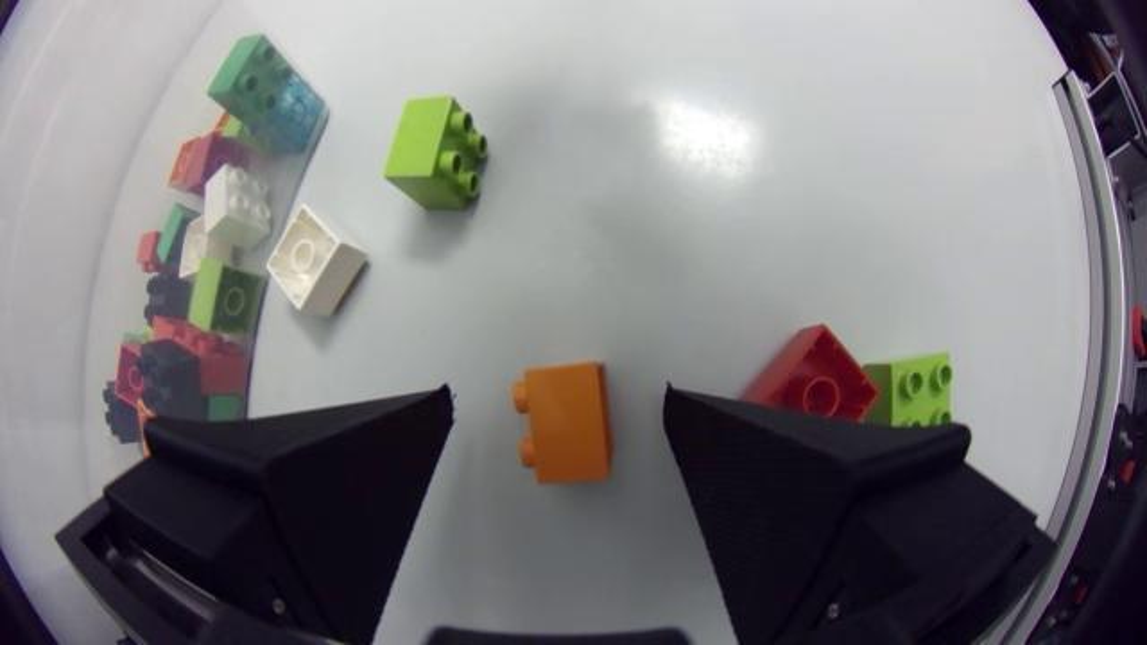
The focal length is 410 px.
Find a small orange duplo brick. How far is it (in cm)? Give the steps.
Position in the image: (572, 439)
Edges: (530, 428), (608, 419)
Size in pixels = √((608 - 530)² + (428 - 419)²) = 79 px
Real size ≈ 2.0 cm
Distance from the camera = focal length · real size / size in pixels = 410 · 2.0 / 79 = 10.4 cm
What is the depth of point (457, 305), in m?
0.144
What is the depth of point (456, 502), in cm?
13.2
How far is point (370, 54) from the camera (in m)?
0.177
